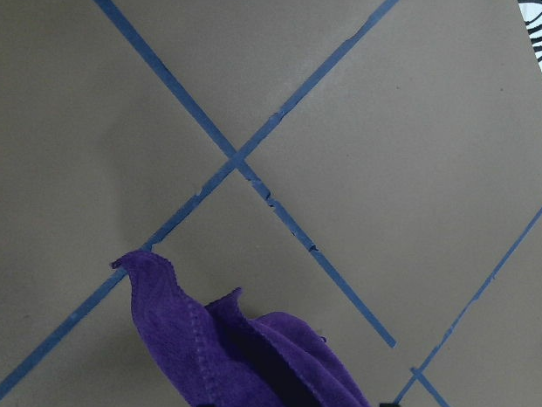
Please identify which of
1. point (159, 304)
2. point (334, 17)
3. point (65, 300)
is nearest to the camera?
point (159, 304)

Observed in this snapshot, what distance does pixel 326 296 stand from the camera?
1.473 ft

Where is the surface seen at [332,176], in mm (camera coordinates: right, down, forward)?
(64, -28, 421)

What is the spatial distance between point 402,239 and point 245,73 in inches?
10.76

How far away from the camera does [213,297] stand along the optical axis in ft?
1.256

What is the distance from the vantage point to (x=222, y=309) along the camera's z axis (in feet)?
0.834

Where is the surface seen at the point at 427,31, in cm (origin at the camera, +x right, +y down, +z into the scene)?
(17.0, -18.7, 44.1)

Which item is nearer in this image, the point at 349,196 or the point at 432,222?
the point at 349,196

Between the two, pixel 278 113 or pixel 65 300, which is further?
pixel 278 113

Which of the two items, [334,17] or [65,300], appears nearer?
[65,300]

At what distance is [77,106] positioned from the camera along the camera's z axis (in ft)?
0.980

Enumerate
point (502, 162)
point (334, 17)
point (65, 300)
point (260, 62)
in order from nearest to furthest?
point (65, 300) → point (260, 62) → point (334, 17) → point (502, 162)

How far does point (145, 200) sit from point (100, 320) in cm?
10.6

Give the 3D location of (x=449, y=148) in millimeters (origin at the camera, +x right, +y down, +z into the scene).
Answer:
(216, -67, 494)

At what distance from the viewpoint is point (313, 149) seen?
40.3 cm

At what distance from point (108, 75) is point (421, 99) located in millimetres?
330

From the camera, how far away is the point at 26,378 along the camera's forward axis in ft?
1.043

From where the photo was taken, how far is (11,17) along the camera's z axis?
0.885ft

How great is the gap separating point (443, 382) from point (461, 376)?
3.8 centimetres

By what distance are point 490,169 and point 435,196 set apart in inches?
4.09

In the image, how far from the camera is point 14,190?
290 mm

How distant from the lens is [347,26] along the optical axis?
1.292 feet

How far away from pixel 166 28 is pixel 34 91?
108 mm
